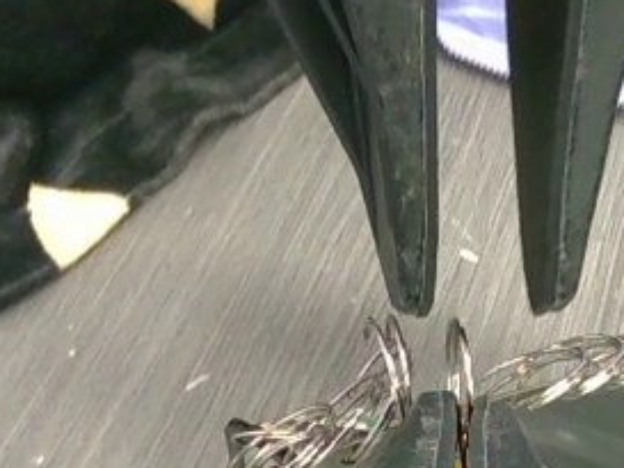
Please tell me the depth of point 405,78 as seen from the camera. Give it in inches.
5.2 in or so.
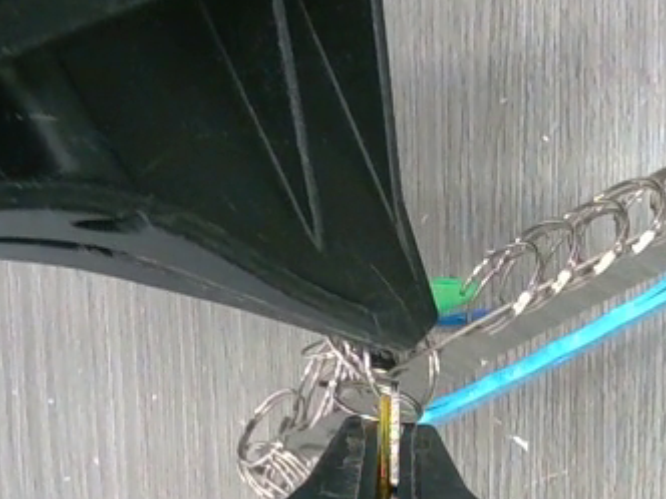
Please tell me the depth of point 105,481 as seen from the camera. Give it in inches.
16.3 in or so.
